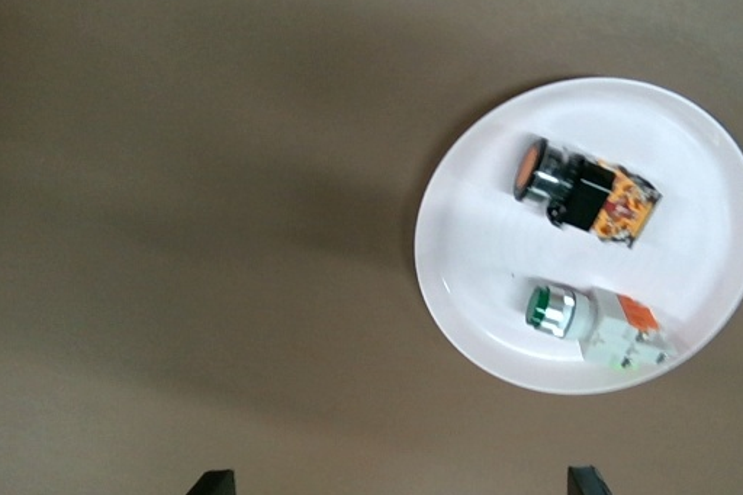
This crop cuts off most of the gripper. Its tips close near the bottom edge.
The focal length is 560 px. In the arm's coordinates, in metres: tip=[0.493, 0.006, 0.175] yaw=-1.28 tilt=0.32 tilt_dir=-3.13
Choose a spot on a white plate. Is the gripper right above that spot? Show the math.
White plate: pixel (485, 243)
Where the gripper would land: (442, 254)
Error right in the picture ≈ 0.025 m
Error up in the picture ≈ 0.005 m
Picture right, in the arm's axes = (cos(yaw), sin(yaw)) = (cos(-1.28), sin(-1.28)) = (0.287, -0.958)
Picture up, in the arm's axes = (-sin(yaw), cos(yaw)) = (0.958, 0.287)
Move = error right * picture right + error up * picture up = 0.025 * (0.287, -0.958) + 0.005 * (0.958, 0.287) = (0.012, -0.023) m
Target = tip + move = (0.493, 0.006) + (0.012, -0.023) = (0.505, -0.017) m
Length of the move = sqrt(0.012^2 + (-0.023)^2) = 0.026 m
Lined up (within 0.02 m)? 0.026 >= 0.02, so no
